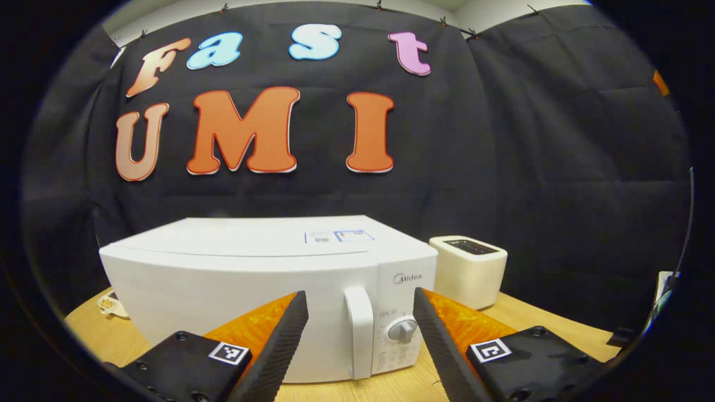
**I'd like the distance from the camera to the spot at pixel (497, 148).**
It's about 837mm away.

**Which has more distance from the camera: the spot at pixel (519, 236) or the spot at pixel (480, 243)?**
That's the spot at pixel (519, 236).

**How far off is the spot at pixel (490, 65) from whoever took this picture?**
Looks like 773mm.

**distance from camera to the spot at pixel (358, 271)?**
It's about 202mm away.

